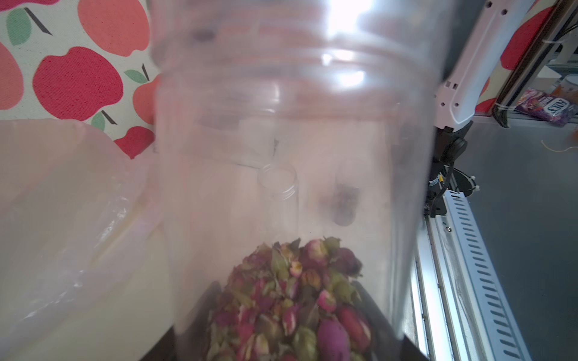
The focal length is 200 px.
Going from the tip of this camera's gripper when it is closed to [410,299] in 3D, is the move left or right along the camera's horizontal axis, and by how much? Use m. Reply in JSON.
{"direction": "right", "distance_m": 0.194}

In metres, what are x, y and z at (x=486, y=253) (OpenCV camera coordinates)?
(0.347, 0.124, 0.347)

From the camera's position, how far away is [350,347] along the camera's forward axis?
0.06 meters

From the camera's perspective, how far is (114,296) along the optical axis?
5.83 inches

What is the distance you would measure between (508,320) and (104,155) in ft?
1.75

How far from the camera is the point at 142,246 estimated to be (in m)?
0.19

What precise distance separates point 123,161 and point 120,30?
56.8 centimetres

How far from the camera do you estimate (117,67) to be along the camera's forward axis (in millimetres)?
551

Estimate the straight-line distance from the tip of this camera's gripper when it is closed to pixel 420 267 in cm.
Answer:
34.8

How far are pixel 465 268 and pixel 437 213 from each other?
99 millimetres

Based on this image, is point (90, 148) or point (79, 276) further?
point (90, 148)

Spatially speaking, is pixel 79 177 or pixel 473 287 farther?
pixel 473 287

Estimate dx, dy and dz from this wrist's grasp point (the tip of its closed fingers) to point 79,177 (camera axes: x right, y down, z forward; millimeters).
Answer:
(-162, -50, 63)

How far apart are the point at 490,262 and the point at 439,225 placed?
84 millimetres

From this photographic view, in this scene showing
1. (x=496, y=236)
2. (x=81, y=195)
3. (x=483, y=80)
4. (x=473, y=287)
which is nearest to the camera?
(x=81, y=195)

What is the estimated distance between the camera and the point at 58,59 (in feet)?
1.45

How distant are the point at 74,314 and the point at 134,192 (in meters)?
0.10

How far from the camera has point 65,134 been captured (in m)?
0.20

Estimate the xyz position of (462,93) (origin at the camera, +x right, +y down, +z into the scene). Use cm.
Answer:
(26.5, -11.7, 30.2)

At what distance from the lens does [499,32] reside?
0.25m

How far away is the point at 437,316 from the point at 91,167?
1.478 feet

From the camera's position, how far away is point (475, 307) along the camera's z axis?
0.30 m

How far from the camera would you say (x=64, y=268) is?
0.13 meters

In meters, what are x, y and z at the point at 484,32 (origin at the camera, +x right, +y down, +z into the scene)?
(0.252, -0.171, 0.255)

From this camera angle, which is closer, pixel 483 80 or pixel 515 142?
pixel 483 80

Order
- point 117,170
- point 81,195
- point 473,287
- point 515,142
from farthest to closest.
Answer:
point 515,142
point 473,287
point 117,170
point 81,195

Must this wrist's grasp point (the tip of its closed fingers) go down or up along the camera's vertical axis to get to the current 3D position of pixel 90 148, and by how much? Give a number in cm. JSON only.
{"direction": "up", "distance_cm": 7.3}
